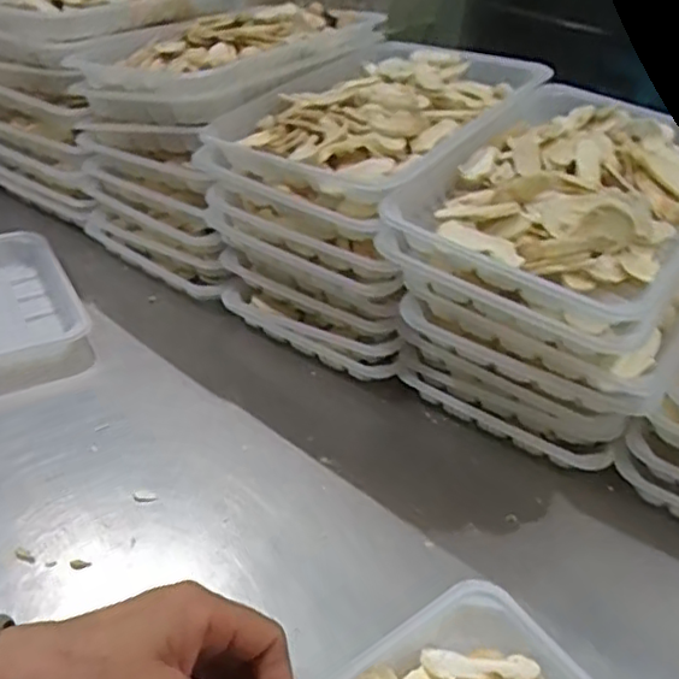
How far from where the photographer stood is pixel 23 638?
255mm

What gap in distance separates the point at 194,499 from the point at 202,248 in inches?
8.52

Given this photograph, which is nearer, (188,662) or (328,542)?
(188,662)

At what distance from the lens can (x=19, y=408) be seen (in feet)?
1.606

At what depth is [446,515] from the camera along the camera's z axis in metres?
0.449

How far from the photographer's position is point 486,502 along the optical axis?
18.06 inches

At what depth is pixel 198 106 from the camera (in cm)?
48.9

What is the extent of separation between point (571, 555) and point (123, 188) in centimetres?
43.6

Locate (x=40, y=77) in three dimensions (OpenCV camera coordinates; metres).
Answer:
(-0.250, -0.218, 0.591)

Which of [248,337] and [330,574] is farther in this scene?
[248,337]

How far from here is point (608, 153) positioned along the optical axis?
17.78 inches

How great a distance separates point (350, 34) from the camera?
57.3 cm

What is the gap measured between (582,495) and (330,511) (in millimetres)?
165

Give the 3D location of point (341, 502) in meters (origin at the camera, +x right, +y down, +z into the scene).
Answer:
(0.001, 0.103, 0.449)

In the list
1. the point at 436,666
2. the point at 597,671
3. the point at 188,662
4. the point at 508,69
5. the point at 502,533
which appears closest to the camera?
the point at 188,662

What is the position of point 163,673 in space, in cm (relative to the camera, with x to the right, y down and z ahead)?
(-6.5, 12.3, 26.1)

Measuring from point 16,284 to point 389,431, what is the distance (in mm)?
331

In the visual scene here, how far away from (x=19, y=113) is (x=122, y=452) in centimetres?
35.1

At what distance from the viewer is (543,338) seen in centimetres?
39.7

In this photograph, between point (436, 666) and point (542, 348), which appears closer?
point (436, 666)

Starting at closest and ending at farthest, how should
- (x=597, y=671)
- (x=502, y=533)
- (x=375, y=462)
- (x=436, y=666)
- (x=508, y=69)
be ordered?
(x=436, y=666) < (x=597, y=671) < (x=502, y=533) < (x=375, y=462) < (x=508, y=69)

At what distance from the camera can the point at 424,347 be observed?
0.491 meters

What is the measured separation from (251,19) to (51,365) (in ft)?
1.085
